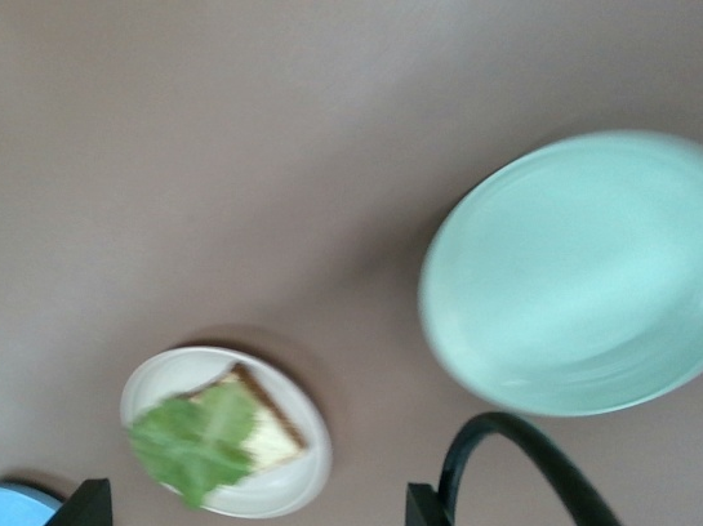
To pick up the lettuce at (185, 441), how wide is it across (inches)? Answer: 3.9
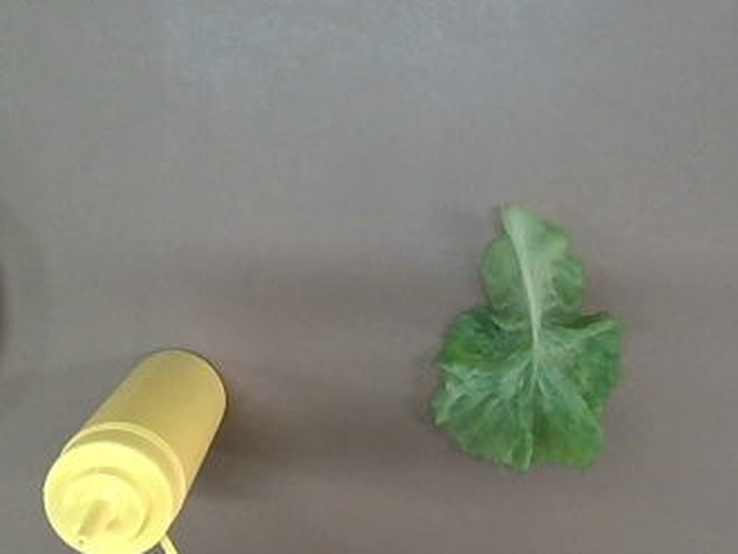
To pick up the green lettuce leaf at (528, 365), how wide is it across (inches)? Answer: 4.3
